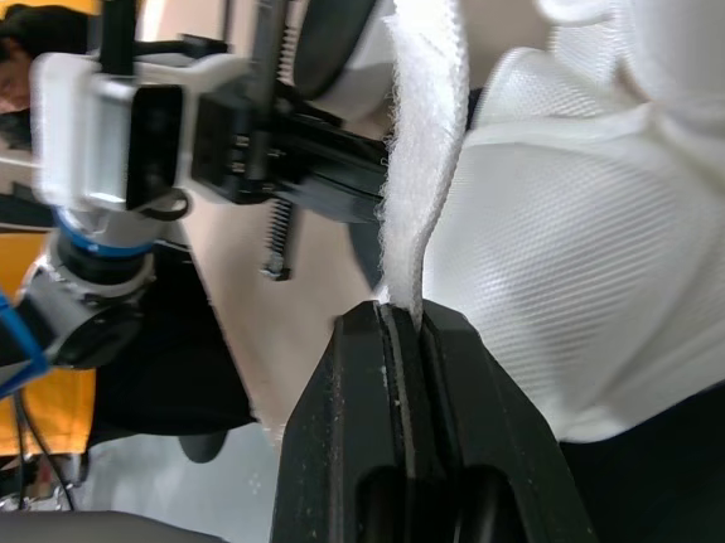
the spot at column 366, row 82 camera distance (centimetres) ... 23
shallower of the spot at column 570, row 430 and the spot at column 449, row 318 ... spot at column 449, row 318
the spot at column 341, row 40 observed depth (centimetres) ... 22
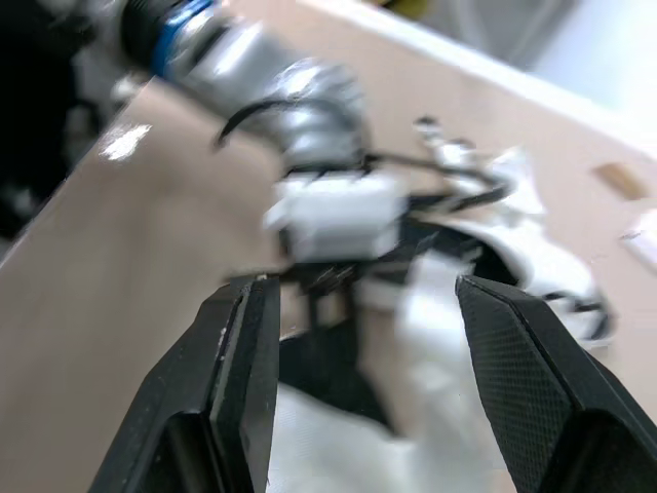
the spot at column 273, row 113 camera distance (centimetres) ... 23
shallower of the spot at column 315, row 216 and the spot at column 248, row 314 ... spot at column 248, row 314
the spot at column 249, row 333 observed depth (centimetres) ... 7
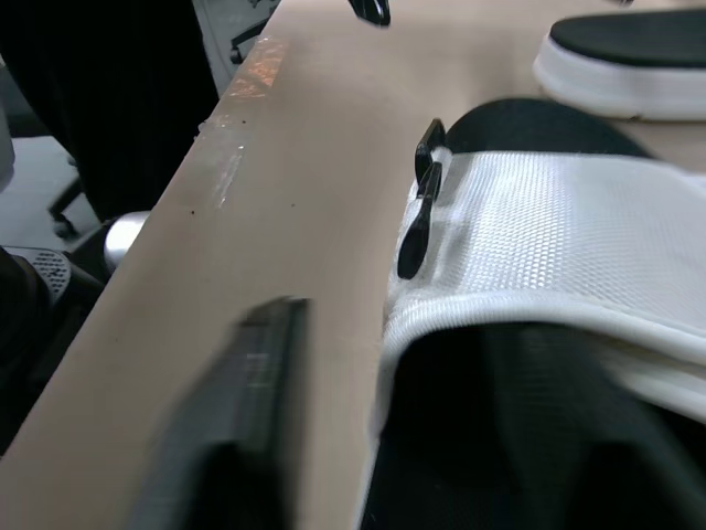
the spot at column 200, row 252 camera distance (centimetres) ... 18
shallower of the spot at column 183, row 321 and the spot at column 432, row 43 ... spot at column 183, row 321
the spot at column 413, row 304 observed depth (centimetres) ... 9
